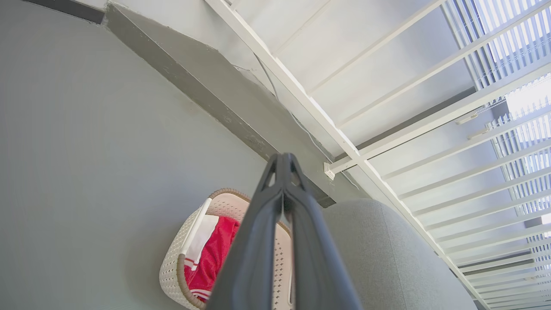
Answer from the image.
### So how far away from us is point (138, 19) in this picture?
22.8 inches

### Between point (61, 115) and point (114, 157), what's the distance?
5.0 inches

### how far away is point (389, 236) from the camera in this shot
22.0 inches

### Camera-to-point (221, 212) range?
20.6 inches

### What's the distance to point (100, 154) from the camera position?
16.8 inches

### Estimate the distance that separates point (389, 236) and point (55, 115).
32.4 inches

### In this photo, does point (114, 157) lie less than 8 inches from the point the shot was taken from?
Nope

